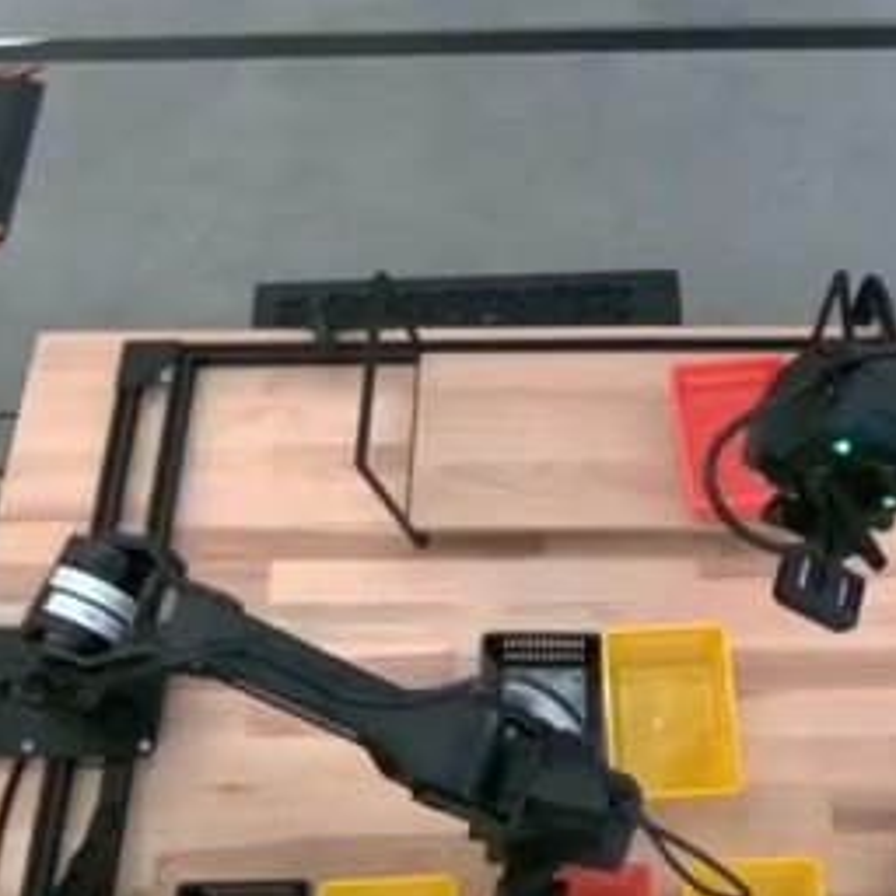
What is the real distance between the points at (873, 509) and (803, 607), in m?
0.07
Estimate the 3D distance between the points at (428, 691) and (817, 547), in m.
0.27
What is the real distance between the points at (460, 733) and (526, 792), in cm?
6.7
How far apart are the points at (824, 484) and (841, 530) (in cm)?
3.9
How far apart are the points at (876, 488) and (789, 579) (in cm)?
7.3
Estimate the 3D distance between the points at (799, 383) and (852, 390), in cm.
4.1
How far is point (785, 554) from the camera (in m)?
0.67
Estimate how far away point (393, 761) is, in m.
0.71
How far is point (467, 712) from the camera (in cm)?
73.0
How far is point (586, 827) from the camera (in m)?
0.74
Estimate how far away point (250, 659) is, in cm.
67.2
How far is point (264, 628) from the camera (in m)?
0.68
